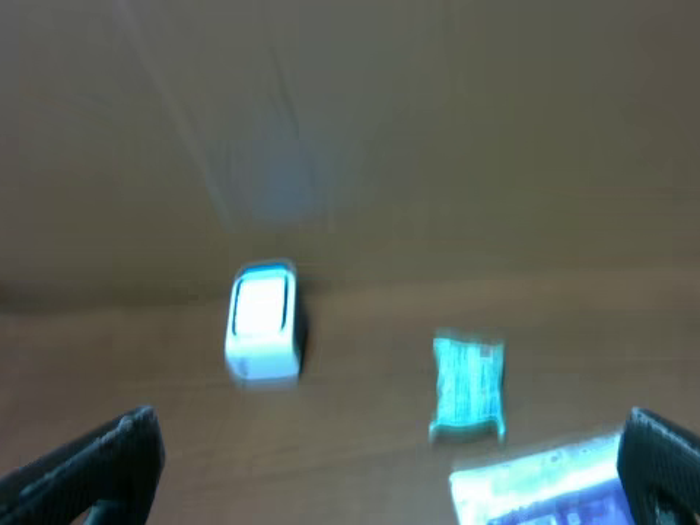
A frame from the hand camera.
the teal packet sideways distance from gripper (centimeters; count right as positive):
+8.4
